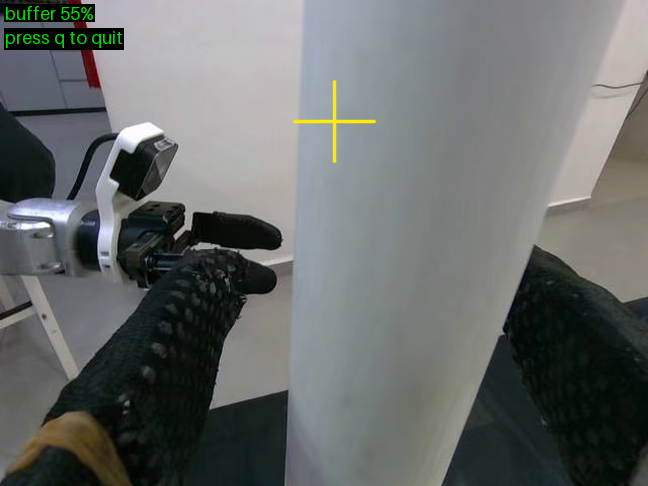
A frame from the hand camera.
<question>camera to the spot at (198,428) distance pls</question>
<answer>7.3 cm</answer>
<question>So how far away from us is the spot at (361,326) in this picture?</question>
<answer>6.5 cm</answer>
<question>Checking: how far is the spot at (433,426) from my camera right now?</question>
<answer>7.4 cm</answer>
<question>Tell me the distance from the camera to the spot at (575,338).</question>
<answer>6.8 cm</answer>
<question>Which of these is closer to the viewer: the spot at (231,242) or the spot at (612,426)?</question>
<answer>the spot at (612,426)</answer>
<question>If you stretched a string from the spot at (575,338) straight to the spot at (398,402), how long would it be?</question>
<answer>3.1 cm</answer>
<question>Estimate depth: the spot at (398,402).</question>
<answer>6.8 cm</answer>
